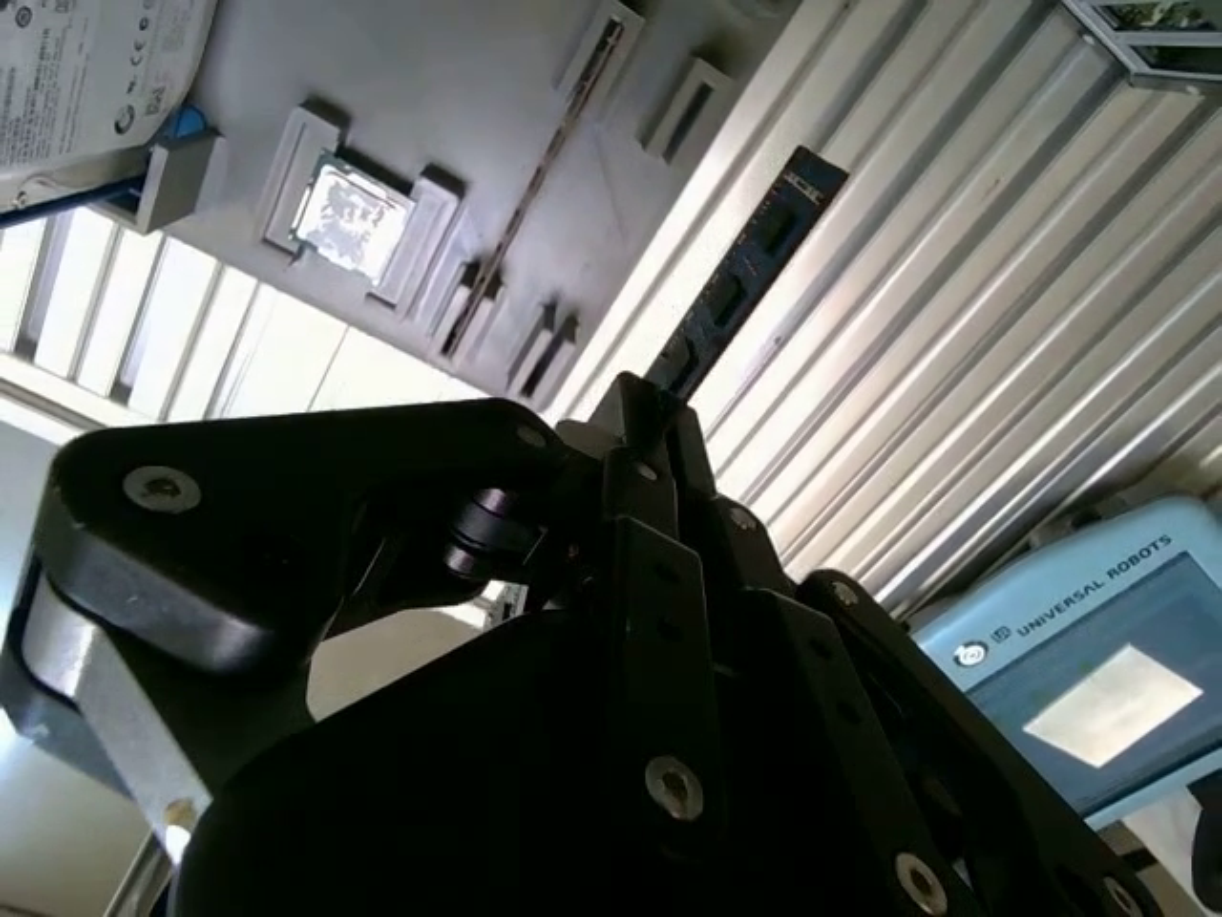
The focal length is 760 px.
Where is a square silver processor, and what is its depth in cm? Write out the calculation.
Location: (350, 218)
Edges: (303, 195), (399, 243)
Size in the image = sqrt((399 - 303)**2 + (243 - 195)**2) = 107 px
Actual size ~ 3.8 cm
Depth = focal length * actual size / size in the image = 760 * 3.8 / 107 = 27.0 cm
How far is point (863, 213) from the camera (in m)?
0.303
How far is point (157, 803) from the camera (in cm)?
6.5
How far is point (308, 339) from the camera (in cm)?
32.5
